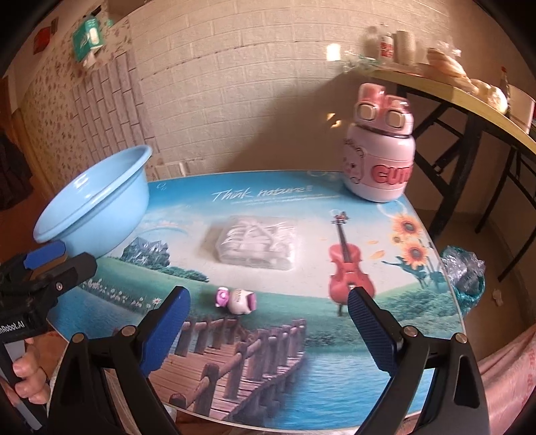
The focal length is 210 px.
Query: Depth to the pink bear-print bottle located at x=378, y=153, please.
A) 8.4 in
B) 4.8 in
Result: A) 8.4 in
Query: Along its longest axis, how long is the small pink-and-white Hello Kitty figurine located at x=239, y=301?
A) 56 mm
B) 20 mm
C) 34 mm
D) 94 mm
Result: C) 34 mm
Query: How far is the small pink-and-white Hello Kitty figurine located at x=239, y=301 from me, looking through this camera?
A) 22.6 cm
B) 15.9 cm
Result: B) 15.9 cm
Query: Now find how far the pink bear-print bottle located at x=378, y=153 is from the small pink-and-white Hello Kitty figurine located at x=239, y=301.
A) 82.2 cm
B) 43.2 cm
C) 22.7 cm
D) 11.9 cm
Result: C) 22.7 cm
